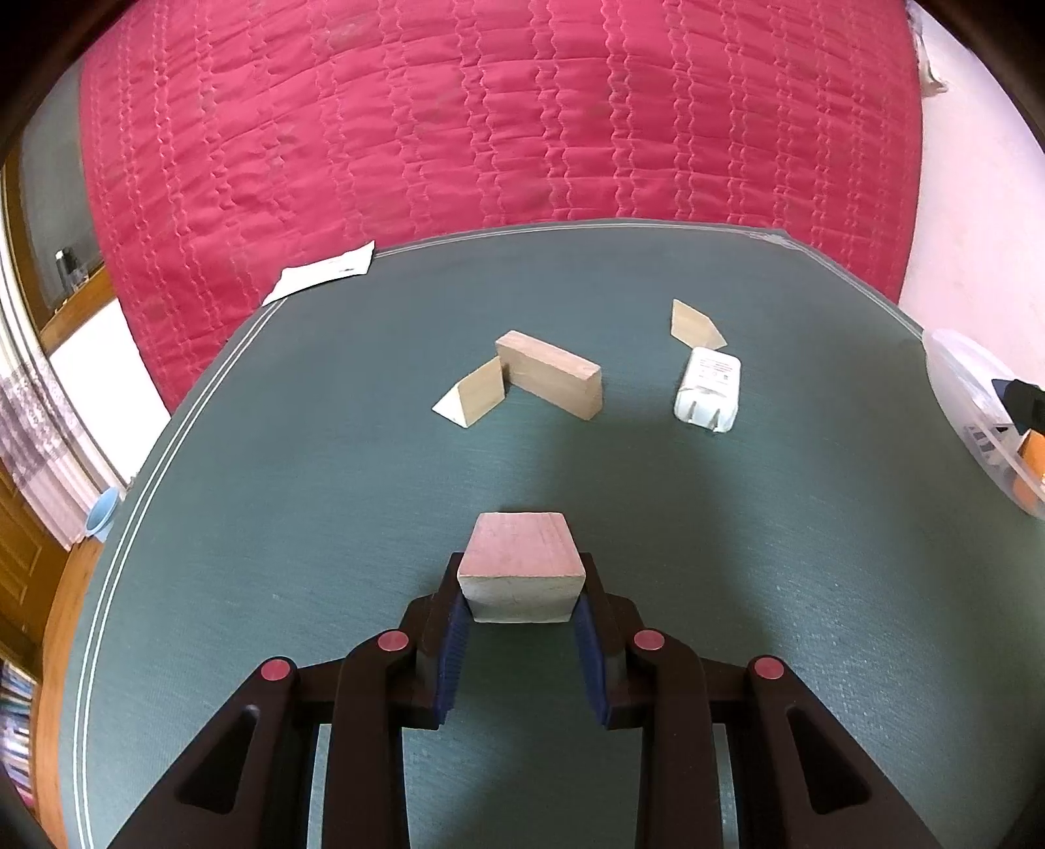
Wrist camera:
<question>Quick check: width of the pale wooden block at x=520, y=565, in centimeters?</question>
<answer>about 3.2cm</answer>
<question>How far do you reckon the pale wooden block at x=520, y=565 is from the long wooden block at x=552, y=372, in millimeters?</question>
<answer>about 115mm</answer>
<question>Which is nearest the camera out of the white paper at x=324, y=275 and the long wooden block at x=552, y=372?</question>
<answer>the long wooden block</answer>
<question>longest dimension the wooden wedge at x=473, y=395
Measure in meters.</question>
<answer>about 0.036m</answer>
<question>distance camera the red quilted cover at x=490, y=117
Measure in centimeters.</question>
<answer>about 39.6cm</answer>
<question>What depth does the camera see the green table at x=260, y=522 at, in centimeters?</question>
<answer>about 16.9cm</answer>
